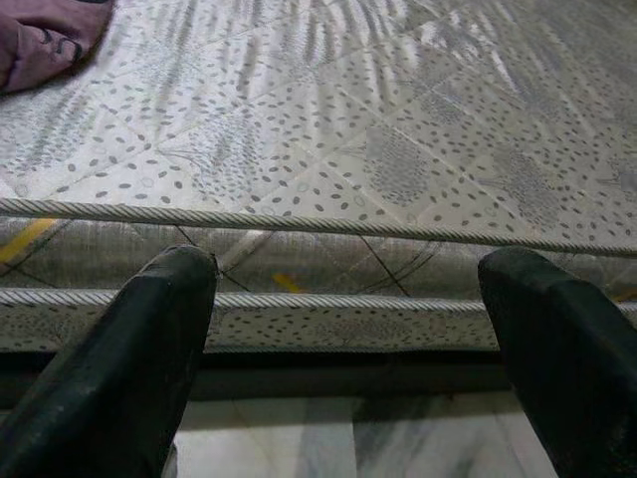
Is the surface at x=177, y=61 further away from the camera than the surface at x=118, y=206?
yes
What's the camera depth reading for the surface at x=358, y=58? Give it in millimetres. Tell me briefly.
478 mm or so.
How far off is the surface at x=489, y=258 from whoever took this picture? Give it in millimetres. Tell me briefly.
I'd estimate 100 mm.
Not the pixel distance, the real one: how far is the surface at x=514, y=195 from the surface at x=177, y=61? Give it in millimetres. Tell me briefly.
About 360 mm, straight-line.
